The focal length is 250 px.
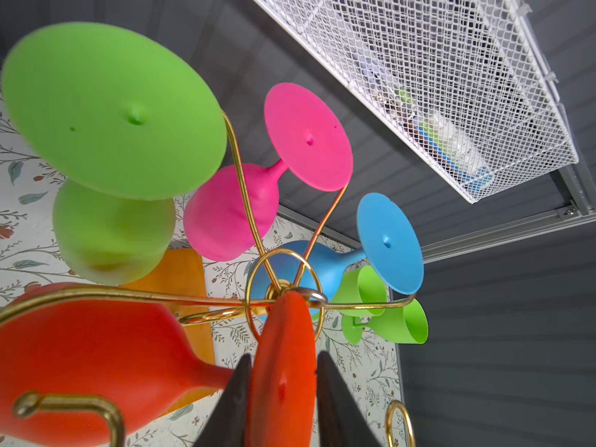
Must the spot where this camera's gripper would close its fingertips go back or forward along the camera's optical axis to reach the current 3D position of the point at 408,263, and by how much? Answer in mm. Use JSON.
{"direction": "forward", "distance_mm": 101}

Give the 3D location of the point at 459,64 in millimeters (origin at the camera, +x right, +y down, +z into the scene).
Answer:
(177, -165, 288)

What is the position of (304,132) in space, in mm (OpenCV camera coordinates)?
(4, -57, 166)

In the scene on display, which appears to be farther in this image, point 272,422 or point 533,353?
point 533,353

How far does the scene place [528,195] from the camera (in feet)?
1.83

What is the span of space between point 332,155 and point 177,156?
0.10m

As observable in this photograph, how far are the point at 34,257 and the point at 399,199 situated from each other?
0.64m

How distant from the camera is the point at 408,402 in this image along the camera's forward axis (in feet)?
2.35

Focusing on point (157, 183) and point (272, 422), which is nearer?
point (272, 422)

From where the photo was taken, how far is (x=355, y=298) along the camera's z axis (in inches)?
16.87

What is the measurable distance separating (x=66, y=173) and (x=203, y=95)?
0.07m

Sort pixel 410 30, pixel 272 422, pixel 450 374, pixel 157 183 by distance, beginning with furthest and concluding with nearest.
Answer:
pixel 450 374, pixel 410 30, pixel 157 183, pixel 272 422

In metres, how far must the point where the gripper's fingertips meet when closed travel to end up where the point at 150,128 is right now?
0.10

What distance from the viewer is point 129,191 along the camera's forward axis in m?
0.09

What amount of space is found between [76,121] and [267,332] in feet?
0.32

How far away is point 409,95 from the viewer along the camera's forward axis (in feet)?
1.00

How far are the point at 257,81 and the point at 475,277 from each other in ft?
2.30

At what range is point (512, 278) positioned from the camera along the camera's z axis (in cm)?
63.4

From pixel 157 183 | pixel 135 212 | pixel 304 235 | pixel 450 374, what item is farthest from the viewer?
pixel 450 374

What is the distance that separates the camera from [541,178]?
511mm

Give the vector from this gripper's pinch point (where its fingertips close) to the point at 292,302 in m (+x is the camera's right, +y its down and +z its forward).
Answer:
(0.003, -0.021, 0.004)

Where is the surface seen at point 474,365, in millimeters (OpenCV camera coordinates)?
(424, 321, 633)

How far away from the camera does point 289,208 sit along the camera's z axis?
633mm

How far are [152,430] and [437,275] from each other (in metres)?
0.76

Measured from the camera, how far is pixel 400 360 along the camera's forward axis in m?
0.73

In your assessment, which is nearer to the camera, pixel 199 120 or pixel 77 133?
pixel 77 133

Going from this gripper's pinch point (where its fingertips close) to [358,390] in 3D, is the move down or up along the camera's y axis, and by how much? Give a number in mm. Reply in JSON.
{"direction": "down", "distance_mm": 302}
